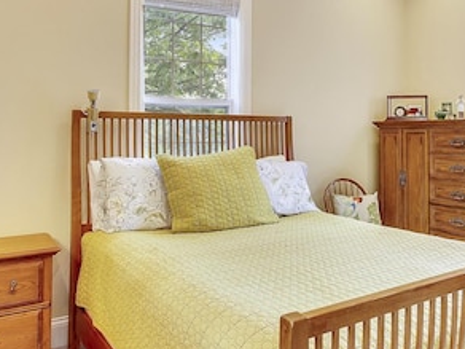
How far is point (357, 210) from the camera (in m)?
3.656
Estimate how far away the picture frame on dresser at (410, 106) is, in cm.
424.2
